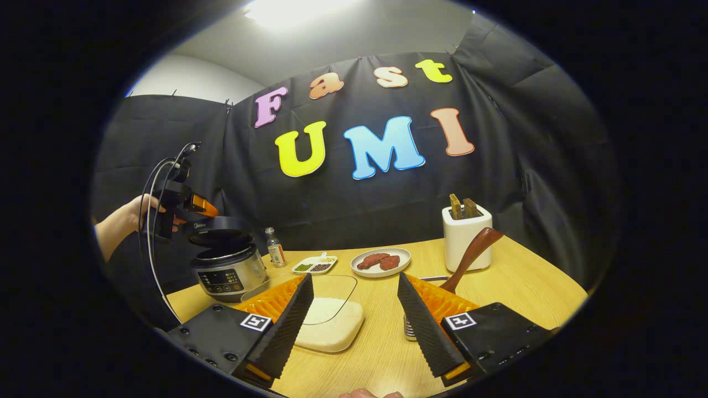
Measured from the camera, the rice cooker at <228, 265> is 0.352 metres away.
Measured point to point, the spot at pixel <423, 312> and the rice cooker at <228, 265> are 0.483 metres apart.
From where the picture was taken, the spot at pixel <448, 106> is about 0.694 metres away.
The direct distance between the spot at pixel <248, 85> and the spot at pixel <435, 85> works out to 1.980 metres.
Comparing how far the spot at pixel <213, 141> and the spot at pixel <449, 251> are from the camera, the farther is the spot at pixel <213, 141>.
